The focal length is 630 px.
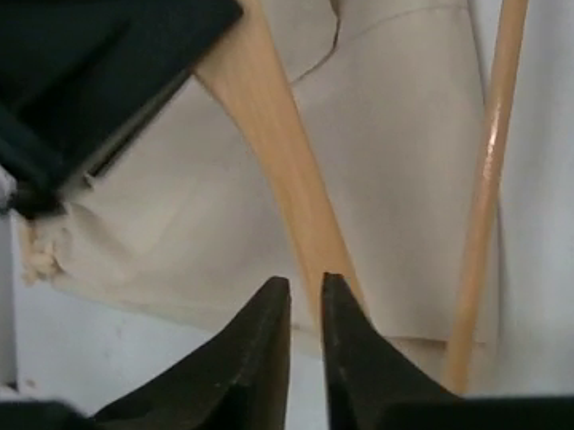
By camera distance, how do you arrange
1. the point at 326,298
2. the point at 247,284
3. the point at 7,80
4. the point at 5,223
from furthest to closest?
the point at 5,223 → the point at 247,284 → the point at 7,80 → the point at 326,298

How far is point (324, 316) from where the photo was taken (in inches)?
4.59

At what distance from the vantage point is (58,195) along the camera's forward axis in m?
0.188

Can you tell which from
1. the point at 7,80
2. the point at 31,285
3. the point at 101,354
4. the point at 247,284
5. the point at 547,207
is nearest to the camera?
the point at 7,80

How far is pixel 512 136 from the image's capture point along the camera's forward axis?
0.272m

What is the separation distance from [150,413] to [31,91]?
13.9 cm

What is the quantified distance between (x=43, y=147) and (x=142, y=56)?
0.041m

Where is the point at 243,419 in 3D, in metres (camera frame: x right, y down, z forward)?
(-0.005, 0.026, 0.080)

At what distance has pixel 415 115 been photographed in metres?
0.279

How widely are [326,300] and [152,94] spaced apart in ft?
0.338

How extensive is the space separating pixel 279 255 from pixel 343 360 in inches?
11.93

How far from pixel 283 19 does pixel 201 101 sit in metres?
0.135

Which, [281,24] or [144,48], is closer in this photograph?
[144,48]

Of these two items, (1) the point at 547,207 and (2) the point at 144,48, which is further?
(1) the point at 547,207

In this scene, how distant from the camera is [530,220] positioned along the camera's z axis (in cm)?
26.8

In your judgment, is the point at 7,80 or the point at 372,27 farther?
the point at 372,27

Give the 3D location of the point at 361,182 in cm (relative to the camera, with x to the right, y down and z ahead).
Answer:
(3.6, -1.6, 30.2)

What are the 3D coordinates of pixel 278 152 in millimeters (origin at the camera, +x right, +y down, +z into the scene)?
(-3, -21, 215)

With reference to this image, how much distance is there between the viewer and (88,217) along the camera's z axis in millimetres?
599

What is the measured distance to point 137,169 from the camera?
523 millimetres

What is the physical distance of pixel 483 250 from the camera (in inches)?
9.93

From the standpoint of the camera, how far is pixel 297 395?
39.2 centimetres

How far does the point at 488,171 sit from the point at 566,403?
226 millimetres
